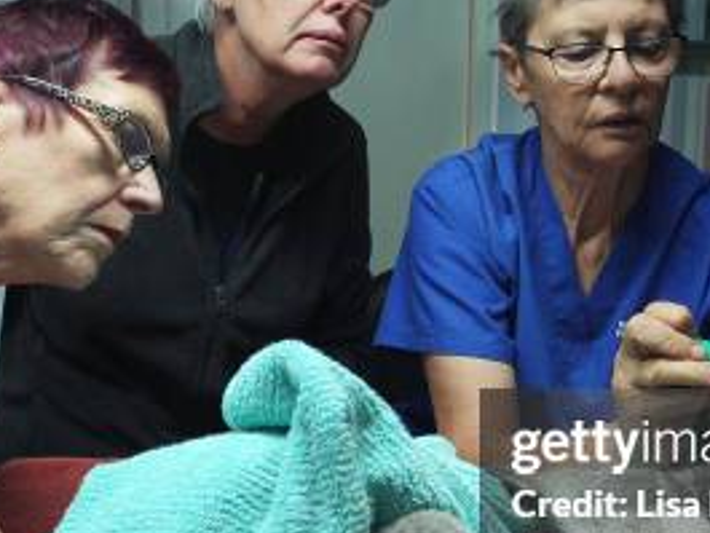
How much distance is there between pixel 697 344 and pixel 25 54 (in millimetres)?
571

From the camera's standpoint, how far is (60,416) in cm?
150

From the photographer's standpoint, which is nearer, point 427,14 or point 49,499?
point 49,499

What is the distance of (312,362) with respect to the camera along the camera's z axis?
0.63 m

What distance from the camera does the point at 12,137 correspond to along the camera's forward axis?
922 millimetres

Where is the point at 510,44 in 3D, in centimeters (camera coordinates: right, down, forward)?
(17, -25, 131)

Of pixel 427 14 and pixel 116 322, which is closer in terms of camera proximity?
pixel 116 322

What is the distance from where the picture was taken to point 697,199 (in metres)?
1.30

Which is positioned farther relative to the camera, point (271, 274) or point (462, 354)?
point (271, 274)

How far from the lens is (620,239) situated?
1.29 metres

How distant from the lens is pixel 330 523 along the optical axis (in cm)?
59

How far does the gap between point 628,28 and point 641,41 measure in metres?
0.02

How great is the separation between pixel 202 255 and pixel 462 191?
1.18ft

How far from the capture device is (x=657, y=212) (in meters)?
1.29

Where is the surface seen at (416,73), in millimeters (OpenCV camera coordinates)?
(191, -599, 3629)

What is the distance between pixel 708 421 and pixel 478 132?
2.93m

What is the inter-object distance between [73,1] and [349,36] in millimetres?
478

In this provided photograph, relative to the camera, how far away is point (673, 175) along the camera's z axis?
1.32 metres

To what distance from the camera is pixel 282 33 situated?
4.59 ft

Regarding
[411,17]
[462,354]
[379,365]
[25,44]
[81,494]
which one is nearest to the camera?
[81,494]

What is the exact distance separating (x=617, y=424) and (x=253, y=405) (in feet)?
0.84

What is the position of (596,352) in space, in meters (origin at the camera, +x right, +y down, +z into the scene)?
(0.26, 0.09, 1.28)

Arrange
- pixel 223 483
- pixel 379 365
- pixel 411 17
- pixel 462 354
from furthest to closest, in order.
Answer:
pixel 411 17
pixel 379 365
pixel 462 354
pixel 223 483
